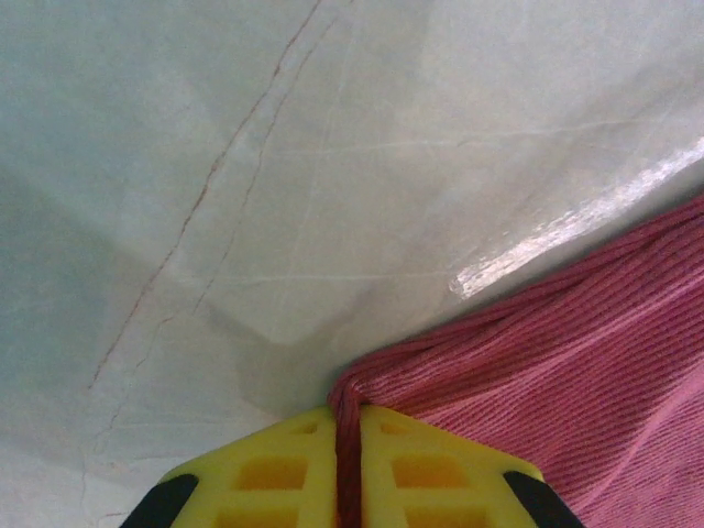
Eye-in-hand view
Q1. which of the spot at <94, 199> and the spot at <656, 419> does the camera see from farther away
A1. Looking at the spot at <94, 199> and the spot at <656, 419>, the one further back is the spot at <656, 419>.

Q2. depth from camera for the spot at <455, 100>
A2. The depth of the spot at <455, 100> is 0.064 metres.

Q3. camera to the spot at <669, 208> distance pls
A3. The camera sees the spot at <669, 208> at a depth of 0.075 metres.

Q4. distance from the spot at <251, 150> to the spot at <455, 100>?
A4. As the crow flies, the spot at <251, 150> to the spot at <455, 100> is 0.032 metres.

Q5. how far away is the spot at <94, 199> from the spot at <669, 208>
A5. Taking depth into account, the spot at <669, 208> and the spot at <94, 199> are 0.096 metres apart.

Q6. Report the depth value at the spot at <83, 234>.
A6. From where the picture was taken, the spot at <83, 234> is about 0.070 metres away.

